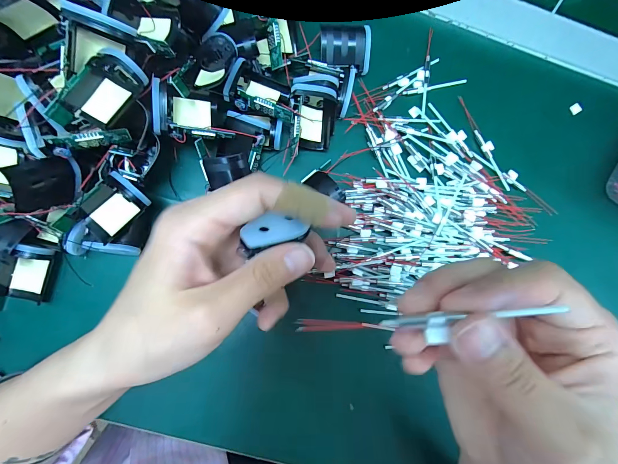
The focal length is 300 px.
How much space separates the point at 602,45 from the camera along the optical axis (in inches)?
11.24

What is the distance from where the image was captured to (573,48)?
282mm

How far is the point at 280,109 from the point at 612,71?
323 mm

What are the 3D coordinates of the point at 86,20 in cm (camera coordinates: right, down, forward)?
(-12.3, -11.8, 16.6)

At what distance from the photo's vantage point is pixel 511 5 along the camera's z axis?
0.280m

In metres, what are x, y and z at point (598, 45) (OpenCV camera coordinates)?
(0.277, -0.179, 0.286)

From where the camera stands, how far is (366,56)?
245 mm

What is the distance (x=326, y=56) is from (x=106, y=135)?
172mm

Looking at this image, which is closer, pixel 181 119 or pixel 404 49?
pixel 181 119

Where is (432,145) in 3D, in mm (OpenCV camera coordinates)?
(107, -75, 259)

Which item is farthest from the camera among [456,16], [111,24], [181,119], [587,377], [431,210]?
[456,16]

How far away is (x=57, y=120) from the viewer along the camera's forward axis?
0.177m

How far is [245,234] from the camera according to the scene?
0.141 metres

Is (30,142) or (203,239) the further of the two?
(30,142)

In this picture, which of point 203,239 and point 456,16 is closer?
point 203,239

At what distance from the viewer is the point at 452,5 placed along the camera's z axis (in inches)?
10.84

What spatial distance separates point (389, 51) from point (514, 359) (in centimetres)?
25.8

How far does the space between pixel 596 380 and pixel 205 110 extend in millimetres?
257

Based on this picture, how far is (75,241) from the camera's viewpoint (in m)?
0.206

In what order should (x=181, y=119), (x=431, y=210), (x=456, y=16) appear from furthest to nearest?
1. (x=456, y=16)
2. (x=431, y=210)
3. (x=181, y=119)

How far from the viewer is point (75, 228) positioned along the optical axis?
0.204 m

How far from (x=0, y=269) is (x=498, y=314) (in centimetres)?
30.1

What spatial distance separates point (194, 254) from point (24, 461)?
0.537 feet
